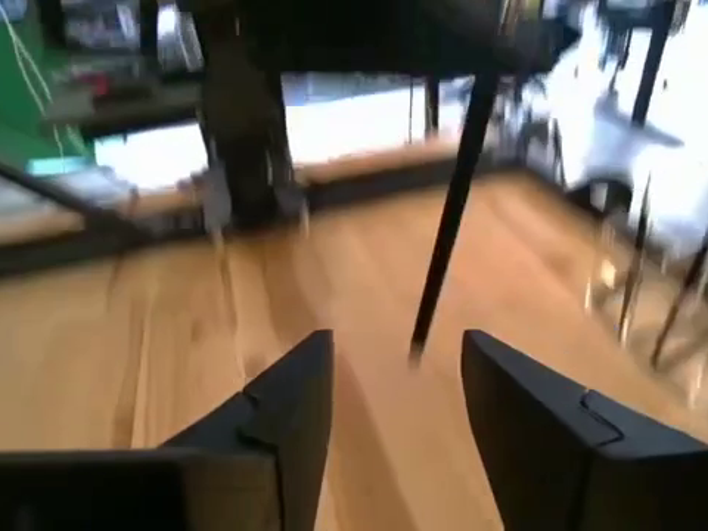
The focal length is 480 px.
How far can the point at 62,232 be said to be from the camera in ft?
1.939

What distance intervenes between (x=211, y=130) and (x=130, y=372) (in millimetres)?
262

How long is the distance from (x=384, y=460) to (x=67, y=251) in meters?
0.446

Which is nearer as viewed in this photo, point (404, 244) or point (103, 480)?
point (103, 480)

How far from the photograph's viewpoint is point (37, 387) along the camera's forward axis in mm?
407

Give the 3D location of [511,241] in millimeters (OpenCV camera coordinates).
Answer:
(175, -27, 530)

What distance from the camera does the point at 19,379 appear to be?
41.5cm

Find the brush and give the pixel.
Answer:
(447, 221)

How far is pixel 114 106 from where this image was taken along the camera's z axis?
2.829 feet

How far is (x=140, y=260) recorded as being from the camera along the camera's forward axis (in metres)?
0.559

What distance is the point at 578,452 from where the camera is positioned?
6.1 cm

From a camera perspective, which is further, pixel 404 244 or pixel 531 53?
pixel 404 244

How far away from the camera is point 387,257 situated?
1.724 ft

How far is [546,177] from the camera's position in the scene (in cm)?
61.7

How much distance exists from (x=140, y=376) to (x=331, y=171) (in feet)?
1.272

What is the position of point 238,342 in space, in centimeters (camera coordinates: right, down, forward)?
(-10.4, 7.0, 43.3)

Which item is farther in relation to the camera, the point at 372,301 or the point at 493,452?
the point at 372,301

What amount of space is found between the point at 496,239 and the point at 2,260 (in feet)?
1.844
